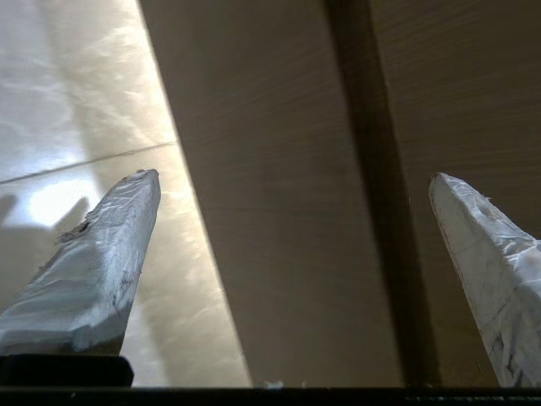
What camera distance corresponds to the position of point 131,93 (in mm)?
600

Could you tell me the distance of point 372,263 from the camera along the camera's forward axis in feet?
0.793

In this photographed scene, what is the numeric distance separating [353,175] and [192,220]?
0.475m

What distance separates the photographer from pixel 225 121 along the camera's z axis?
33.3cm

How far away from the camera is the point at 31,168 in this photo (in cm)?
52.1

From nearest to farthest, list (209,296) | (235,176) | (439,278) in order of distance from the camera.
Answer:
(439,278)
(235,176)
(209,296)

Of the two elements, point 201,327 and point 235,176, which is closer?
point 235,176

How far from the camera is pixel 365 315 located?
263 millimetres

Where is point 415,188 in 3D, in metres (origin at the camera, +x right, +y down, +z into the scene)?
(0.077, -0.008, 0.198)

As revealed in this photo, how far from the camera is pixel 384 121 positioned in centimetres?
20.0

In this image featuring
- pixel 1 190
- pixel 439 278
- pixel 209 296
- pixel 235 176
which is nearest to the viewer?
pixel 439 278

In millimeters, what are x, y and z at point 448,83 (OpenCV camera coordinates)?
(80, -54, 166)

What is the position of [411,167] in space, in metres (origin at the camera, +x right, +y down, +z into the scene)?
(0.075, -0.019, 0.196)

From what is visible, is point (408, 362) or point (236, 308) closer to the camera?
point (408, 362)

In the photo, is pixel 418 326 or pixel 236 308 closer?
pixel 418 326

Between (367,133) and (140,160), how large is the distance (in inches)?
19.10

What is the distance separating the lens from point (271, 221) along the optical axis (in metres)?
0.324

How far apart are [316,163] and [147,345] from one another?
1.673ft

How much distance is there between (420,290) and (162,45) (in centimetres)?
34.7

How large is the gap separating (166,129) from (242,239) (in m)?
0.343

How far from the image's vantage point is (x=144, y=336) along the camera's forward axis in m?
0.610

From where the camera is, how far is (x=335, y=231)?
10.27 inches

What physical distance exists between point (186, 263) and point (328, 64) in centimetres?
51.1
